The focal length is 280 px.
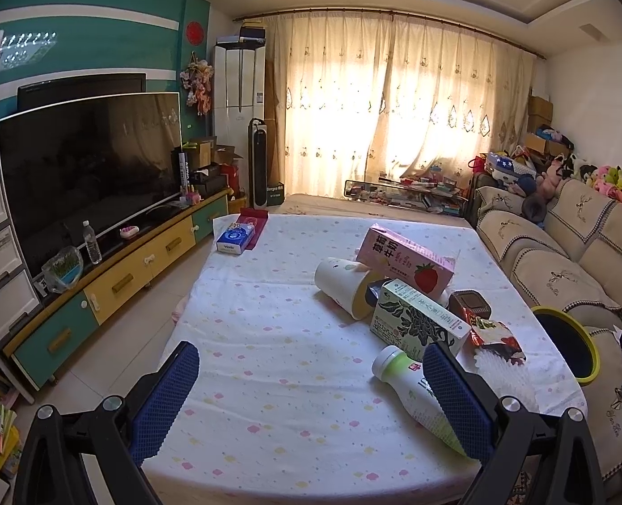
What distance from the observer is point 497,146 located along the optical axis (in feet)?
7.735

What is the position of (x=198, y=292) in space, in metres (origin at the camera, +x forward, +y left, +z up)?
(0.410, 0.179, -0.062)

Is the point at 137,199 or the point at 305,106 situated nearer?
the point at 137,199

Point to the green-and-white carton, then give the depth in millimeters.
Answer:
(417, 320), 286 millimeters

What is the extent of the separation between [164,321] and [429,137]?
2.919 metres

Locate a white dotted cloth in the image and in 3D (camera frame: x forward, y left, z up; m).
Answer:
(265,378), at (0.279, 0.051, -0.139)

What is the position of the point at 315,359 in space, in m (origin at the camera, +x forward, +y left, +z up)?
(0.306, -0.005, -0.126)

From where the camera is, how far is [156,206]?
1.797 meters

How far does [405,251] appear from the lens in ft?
1.070

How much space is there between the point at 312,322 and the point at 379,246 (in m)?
0.136

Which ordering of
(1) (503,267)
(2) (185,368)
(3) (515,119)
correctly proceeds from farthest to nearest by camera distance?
(3) (515,119) → (1) (503,267) → (2) (185,368)

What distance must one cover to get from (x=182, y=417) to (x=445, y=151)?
10.254 ft

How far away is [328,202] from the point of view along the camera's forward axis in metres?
2.683

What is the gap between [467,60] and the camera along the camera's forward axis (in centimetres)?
202.6

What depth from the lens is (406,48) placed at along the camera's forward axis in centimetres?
217.2

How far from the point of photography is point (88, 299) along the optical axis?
1.027m

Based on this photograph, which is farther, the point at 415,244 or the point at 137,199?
the point at 137,199

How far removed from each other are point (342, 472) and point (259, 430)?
0.295ft

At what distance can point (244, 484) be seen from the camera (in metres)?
0.169
